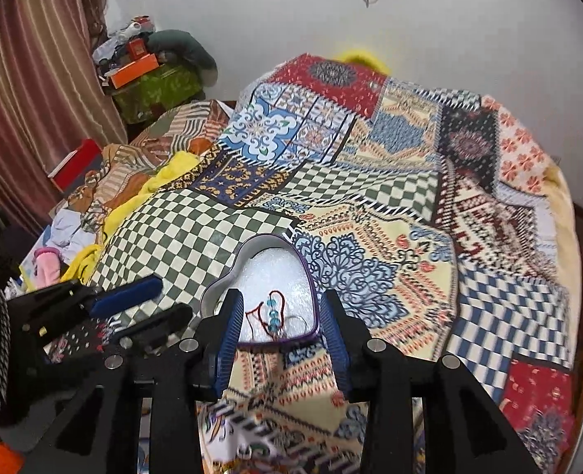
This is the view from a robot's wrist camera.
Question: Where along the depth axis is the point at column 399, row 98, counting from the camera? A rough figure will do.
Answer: ~471 millimetres.

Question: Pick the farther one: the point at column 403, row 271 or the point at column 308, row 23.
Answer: The point at column 308, row 23.

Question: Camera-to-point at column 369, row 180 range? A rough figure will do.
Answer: ~333 millimetres.

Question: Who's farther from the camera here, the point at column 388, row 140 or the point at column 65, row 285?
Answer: The point at column 388, row 140.

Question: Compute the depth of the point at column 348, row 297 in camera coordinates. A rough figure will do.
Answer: ~217 millimetres.

